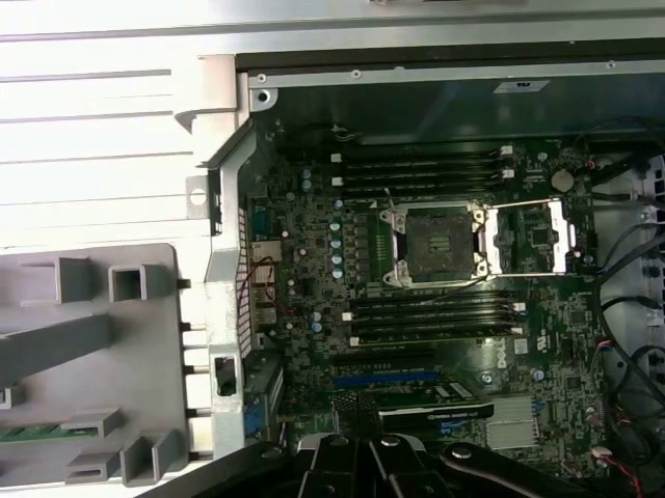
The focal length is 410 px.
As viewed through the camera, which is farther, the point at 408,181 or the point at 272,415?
the point at 408,181

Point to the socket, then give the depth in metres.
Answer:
(435, 244), 0.363 metres

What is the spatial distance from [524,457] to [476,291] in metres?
0.154

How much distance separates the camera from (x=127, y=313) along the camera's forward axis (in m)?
0.374

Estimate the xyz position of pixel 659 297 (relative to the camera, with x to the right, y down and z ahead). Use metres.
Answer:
(0.300, 0.040, 0.371)

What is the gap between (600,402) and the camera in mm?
364

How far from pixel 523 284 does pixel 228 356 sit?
274 mm

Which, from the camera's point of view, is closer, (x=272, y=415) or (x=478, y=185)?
(x=272, y=415)

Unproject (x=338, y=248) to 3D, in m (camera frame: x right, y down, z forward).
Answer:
(0.007, -0.004, 0.362)

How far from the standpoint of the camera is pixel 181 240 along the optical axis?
38.1 cm

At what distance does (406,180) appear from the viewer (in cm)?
36.4

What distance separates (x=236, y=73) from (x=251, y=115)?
23 mm

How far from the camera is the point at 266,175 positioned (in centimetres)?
36.4

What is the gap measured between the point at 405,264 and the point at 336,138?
0.403 feet

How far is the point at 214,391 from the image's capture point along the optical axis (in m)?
0.211

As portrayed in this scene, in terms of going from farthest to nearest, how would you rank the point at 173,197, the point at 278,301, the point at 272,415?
1. the point at 173,197
2. the point at 278,301
3. the point at 272,415

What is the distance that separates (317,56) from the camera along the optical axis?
8.47 inches

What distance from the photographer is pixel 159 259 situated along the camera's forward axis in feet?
1.235
